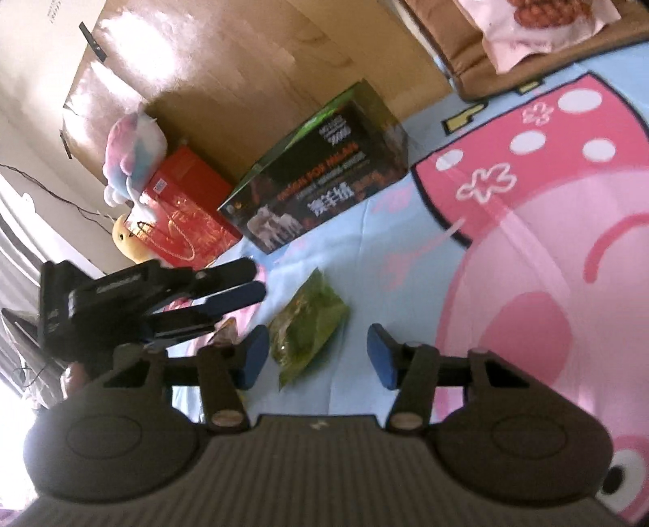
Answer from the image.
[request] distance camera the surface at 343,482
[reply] 3.9 centimetres
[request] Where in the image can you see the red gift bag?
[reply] 187,211
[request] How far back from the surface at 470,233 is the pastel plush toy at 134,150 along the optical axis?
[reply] 25.6 centimetres
